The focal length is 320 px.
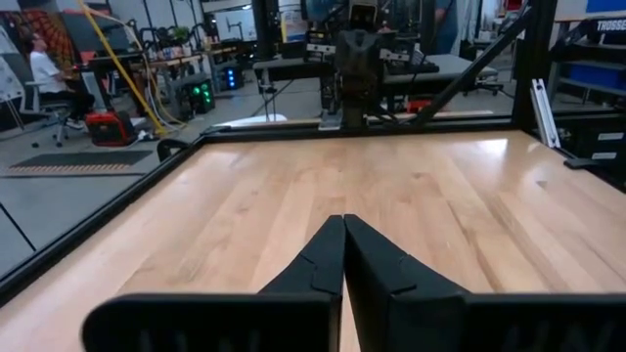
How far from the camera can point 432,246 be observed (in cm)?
35.9

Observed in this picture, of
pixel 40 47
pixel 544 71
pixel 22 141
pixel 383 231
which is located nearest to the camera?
pixel 383 231

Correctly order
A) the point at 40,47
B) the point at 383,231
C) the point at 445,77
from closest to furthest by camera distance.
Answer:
1. the point at 383,231
2. the point at 445,77
3. the point at 40,47

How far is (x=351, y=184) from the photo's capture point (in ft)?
1.710

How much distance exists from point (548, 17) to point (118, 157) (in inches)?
154.52

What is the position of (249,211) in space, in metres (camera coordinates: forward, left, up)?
(0.469, 0.097, -0.048)

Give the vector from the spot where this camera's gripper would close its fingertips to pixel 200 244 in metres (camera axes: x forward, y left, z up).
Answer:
(0.292, 0.157, -0.065)

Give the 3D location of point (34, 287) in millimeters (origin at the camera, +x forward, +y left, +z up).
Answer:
(354, 316, -123)

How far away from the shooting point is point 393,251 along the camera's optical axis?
3.07 inches

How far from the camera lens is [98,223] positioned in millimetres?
460

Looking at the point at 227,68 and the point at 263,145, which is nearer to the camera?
the point at 263,145

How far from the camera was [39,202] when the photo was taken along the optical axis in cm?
261.4

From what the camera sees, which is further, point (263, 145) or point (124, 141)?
point (124, 141)

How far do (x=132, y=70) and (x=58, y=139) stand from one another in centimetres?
133.6

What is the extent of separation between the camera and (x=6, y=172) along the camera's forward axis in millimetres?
3373

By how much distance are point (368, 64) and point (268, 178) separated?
0.842 ft

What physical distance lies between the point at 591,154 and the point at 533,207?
439 millimetres

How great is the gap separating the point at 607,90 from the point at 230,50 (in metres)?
4.665

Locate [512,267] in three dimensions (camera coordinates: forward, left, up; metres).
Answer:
(0.318, -0.199, -0.090)

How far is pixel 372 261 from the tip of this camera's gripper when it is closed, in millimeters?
36

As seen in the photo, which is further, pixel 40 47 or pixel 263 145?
pixel 40 47

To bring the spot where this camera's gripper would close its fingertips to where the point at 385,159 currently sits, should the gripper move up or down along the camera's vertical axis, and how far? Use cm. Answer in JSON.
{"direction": "up", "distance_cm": 5.5}

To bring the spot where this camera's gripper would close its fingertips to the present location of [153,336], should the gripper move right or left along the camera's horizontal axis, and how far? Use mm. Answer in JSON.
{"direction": "left", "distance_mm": 29}

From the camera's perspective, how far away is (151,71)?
4.293 meters

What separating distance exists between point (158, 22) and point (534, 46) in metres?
5.088

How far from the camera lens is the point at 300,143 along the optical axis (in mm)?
737

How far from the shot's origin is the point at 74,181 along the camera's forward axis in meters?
2.979
